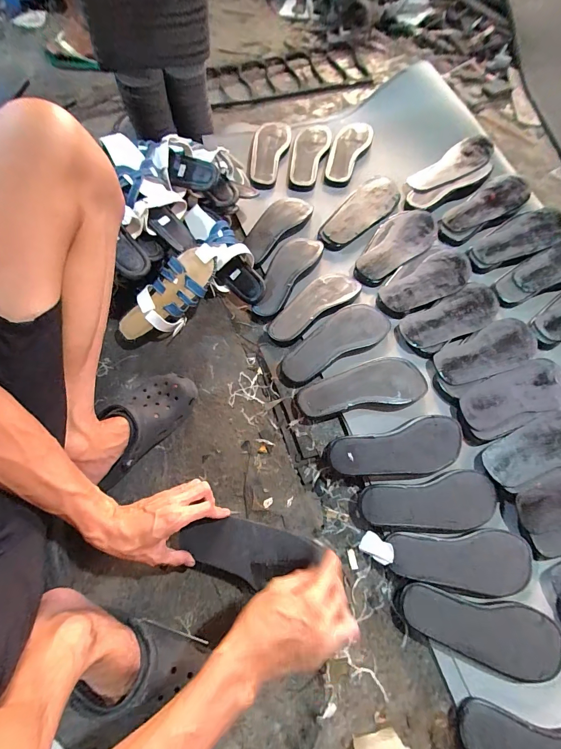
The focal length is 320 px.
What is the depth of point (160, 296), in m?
0.60
